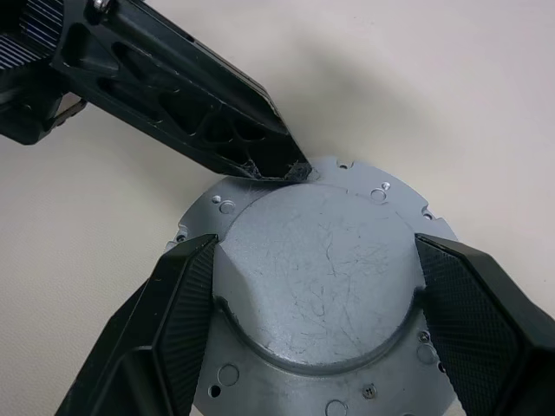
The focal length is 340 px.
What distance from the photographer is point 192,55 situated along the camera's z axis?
0.085 m

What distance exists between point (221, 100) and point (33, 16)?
0.151 ft

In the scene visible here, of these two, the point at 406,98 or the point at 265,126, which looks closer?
the point at 265,126

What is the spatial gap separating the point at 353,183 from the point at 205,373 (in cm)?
7.1

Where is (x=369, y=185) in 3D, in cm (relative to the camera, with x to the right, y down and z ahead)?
(3.2, -0.7, 11.1)

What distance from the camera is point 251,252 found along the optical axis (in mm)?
95

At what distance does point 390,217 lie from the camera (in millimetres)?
100

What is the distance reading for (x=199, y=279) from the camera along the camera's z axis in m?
0.080

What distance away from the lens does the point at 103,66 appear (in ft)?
0.277

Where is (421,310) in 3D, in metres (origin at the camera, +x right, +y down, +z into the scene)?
(0.039, 0.027, 0.088)

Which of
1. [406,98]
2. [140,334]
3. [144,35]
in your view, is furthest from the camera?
[406,98]

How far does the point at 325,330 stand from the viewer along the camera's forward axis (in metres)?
0.083

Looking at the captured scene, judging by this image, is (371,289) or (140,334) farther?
(371,289)

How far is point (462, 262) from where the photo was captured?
74 millimetres

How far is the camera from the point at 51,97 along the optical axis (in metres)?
0.087

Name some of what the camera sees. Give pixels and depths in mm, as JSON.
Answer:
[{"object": "lid", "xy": [323, 287], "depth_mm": 89}]

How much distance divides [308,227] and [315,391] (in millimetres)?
42

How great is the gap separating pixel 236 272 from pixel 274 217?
2.0 centimetres
